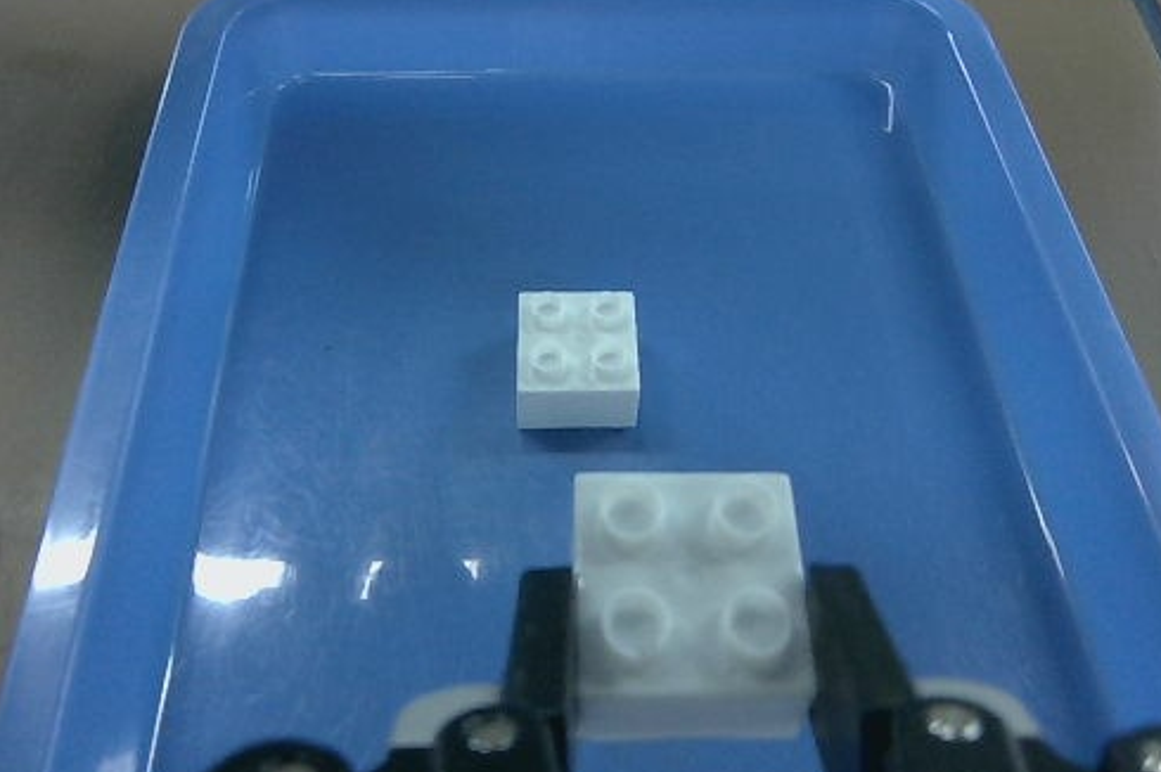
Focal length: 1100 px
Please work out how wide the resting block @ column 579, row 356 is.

0.031 m.

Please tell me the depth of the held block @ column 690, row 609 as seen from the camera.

0.149 m.

